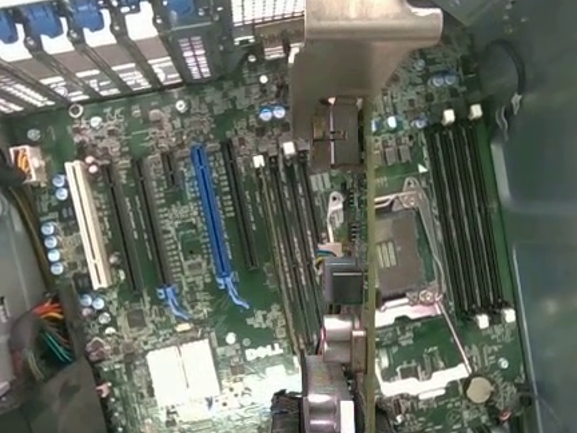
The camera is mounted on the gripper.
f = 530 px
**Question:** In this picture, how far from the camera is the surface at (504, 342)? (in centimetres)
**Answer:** around 38.3 cm

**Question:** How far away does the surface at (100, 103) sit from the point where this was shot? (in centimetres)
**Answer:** around 36.5 cm

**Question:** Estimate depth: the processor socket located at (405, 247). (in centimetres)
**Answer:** around 37.6 cm

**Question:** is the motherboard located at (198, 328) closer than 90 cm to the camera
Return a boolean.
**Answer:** true

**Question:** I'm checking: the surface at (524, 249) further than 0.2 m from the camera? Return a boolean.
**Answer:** true

